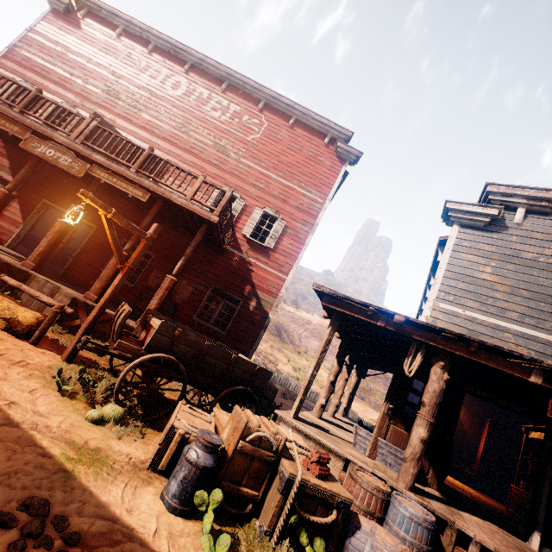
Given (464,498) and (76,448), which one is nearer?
(76,448)

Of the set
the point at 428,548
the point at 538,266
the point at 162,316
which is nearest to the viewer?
the point at 428,548

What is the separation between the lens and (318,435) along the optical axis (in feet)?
17.2

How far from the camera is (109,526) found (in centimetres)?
243

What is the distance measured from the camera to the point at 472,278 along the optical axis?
287 inches

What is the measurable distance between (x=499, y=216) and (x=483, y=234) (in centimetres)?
70

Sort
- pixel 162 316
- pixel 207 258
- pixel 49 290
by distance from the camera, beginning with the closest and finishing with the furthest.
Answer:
pixel 162 316 < pixel 49 290 < pixel 207 258

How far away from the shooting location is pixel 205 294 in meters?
11.0

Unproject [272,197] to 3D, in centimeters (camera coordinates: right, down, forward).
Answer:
(-14, -350, 1236)

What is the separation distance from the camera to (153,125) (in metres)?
12.4

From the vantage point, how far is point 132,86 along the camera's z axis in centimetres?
1276

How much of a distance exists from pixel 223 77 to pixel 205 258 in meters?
9.12

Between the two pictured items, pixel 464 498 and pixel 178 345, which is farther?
pixel 464 498

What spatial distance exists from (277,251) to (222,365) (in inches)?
274

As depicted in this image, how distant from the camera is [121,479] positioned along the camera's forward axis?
3107mm

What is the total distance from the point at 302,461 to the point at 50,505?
2.71 meters

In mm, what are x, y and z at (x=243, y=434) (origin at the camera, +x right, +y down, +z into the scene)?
(-414, 2024, 3529)

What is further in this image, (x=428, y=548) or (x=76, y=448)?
(x=428, y=548)

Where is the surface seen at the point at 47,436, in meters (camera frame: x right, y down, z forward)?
(-2.61, 1.84, 3.15)

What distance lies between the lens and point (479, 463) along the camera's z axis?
11.1m

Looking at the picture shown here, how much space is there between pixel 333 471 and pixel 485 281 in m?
5.95

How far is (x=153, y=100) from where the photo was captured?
501 inches

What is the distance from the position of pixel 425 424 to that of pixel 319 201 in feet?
32.3
